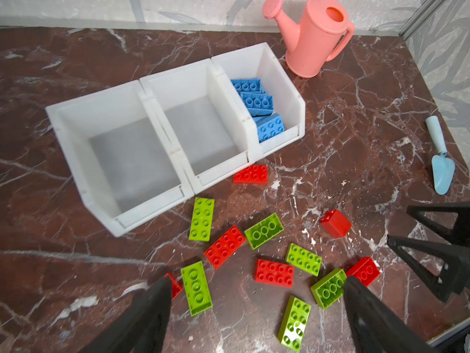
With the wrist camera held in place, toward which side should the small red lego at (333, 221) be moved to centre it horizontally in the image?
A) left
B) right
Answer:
A
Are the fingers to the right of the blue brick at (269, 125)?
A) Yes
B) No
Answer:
B
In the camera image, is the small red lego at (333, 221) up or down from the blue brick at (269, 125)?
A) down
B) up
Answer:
A
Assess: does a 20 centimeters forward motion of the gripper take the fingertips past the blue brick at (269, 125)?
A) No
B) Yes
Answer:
A
